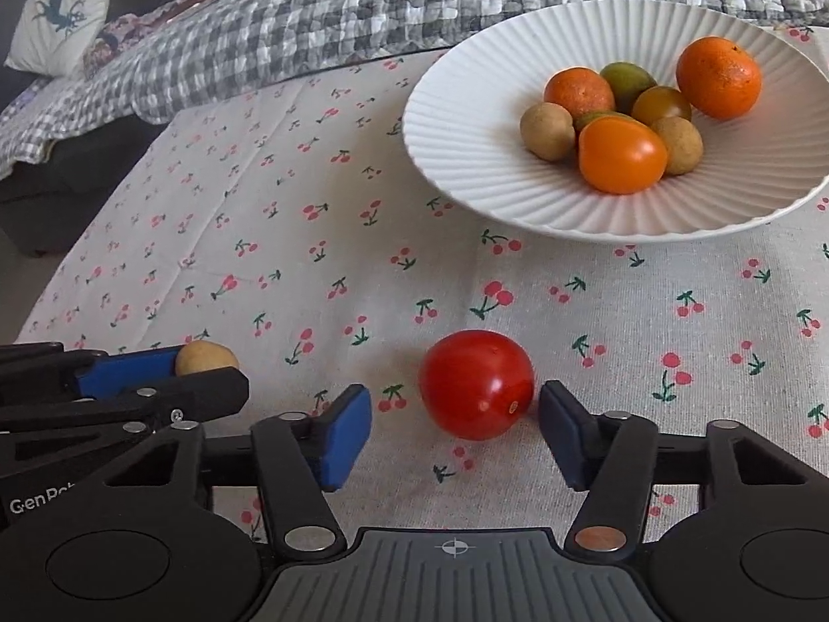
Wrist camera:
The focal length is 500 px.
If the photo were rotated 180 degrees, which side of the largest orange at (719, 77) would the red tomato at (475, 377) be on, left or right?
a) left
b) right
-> b
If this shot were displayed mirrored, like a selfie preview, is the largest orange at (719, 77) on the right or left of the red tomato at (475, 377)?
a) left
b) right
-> a
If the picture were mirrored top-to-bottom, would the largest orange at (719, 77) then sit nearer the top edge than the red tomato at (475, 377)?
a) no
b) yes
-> a
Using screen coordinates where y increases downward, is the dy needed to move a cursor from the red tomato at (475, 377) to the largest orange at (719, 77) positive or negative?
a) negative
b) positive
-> a
